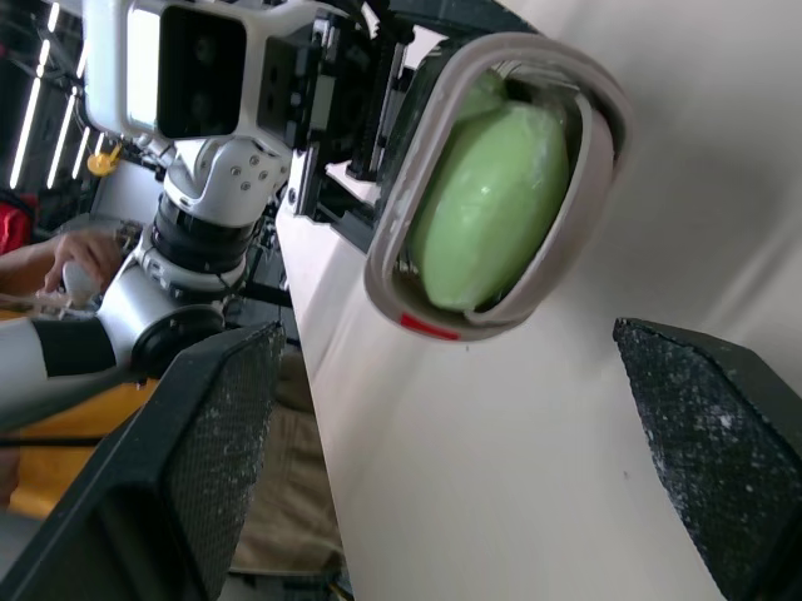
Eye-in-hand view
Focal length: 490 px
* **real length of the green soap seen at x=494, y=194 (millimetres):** 47
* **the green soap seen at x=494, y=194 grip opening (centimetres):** 2.8
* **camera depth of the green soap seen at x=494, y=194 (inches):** 3.9
